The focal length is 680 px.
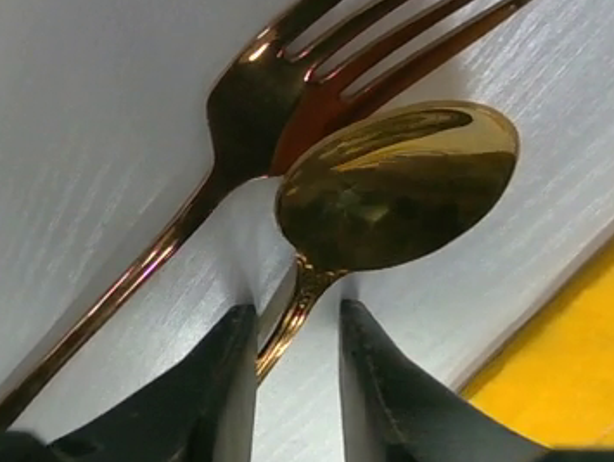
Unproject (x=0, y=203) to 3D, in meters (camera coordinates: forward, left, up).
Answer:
(0.127, 0.058, 0.005)

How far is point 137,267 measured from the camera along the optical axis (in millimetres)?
137

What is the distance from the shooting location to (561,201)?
130 millimetres

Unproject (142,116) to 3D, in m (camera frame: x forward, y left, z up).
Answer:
(0.116, 0.028, 0.020)

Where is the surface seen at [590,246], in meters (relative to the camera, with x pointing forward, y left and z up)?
(0.138, -0.057, -0.003)

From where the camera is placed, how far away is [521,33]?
108 millimetres

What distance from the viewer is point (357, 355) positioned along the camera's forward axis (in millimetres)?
112

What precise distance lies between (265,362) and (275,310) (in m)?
0.017

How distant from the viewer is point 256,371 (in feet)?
0.518

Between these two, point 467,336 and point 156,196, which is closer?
point 156,196

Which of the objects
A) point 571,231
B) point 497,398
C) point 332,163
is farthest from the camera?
point 497,398

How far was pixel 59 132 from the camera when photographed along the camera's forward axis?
11.7 cm

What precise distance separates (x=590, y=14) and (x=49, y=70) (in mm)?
87

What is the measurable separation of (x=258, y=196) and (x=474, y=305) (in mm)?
55

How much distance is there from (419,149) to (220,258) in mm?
49

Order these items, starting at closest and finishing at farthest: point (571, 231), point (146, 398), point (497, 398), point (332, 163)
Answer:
point (146, 398) < point (332, 163) < point (571, 231) < point (497, 398)

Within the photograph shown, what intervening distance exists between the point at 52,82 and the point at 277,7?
0.130ft

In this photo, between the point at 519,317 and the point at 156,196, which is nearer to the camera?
the point at 156,196

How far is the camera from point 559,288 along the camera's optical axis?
14.5 cm

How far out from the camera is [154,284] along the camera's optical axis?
0.463ft

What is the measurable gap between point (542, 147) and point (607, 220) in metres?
0.024

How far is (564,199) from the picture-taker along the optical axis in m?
0.130

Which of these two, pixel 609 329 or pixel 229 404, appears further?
pixel 609 329
